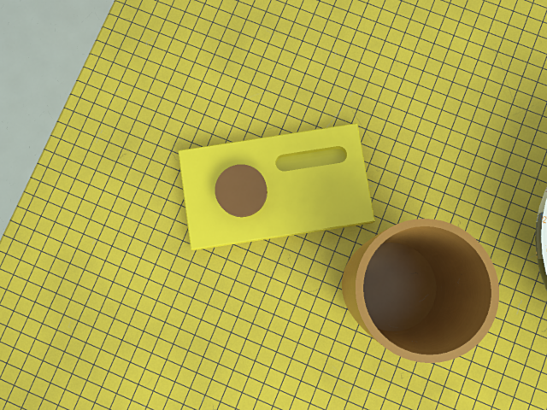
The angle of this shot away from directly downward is 8 degrees.
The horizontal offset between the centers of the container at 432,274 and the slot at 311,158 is 7.7cm.
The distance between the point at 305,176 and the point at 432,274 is 8.1cm.
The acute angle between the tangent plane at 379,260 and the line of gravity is 90 degrees.
